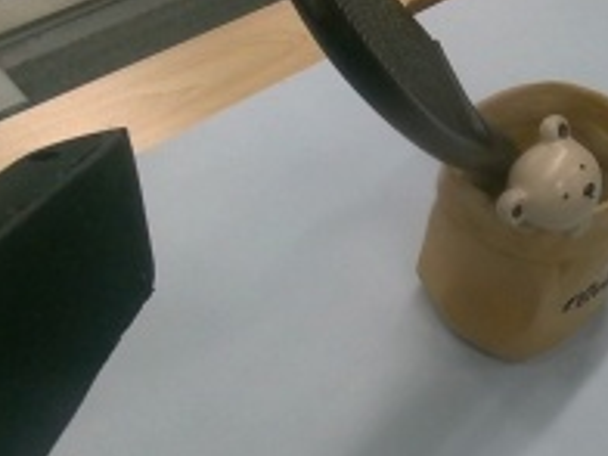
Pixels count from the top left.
Figure out whether the spot at pixel (147,122) or the small tan cup at (538,246) is nearer the camera. Use a full sentence. Answer: It looks like the small tan cup at (538,246) is nearer.
Measure how far the spot at pixel (110,448) and the spot at pixel (85,44) are from each other. Tell me briefly. Answer: roughly 151.7 cm
Estimate the distance between the camera and the spot at pixel (590,215). Tell me briefly. Answer: The spot at pixel (590,215) sits about 19.0 cm away.
How far is the spot at pixel (85,44) from me, looking through this camera? Tell me briefly. Answer: Close to 162.9 cm.
If you measured from the camera, would the spot at pixel (69,107) or the spot at pixel (240,438) be closer? Tell me briefly. Answer: Should be the spot at pixel (240,438).
